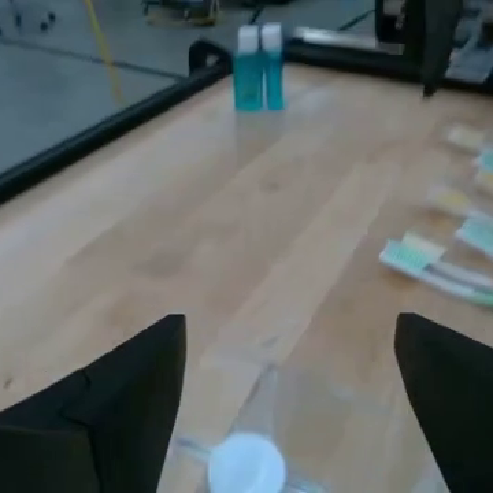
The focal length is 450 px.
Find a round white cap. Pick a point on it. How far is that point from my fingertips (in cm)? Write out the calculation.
Where the fingertips would meet: at (288, 328), depth: about 11.0 cm
Round white cap: at (245, 464), depth: about 21.9 cm
Ahead = object depth - fingertip depth = 21.9 - 11.0 = 10.9 cm
Right of the fingertips: about -1.1 cm
Down from the fingertips: about 8.7 cm
Straight-line distance = sqrt(ahead^2 + right^2 + down^2) = sqrt(10.9^2 + (-1.1)^2 + 8.7^2) = 14.0 cm
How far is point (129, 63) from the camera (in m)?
3.379
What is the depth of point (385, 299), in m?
0.302
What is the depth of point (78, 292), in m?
0.316
